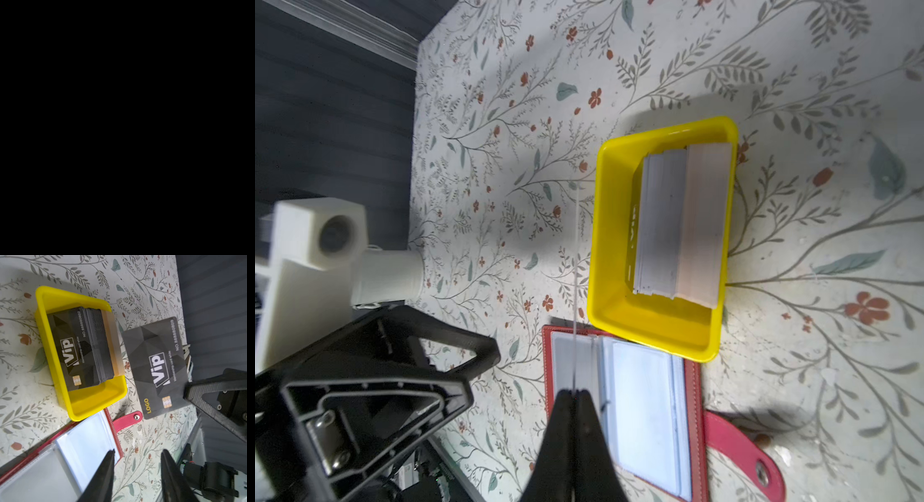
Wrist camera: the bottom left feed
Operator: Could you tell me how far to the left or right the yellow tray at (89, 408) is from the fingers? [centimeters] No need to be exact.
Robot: Maybe 6 centimeters left.
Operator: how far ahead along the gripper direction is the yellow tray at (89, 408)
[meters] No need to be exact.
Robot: About 0.07 meters, forward only.
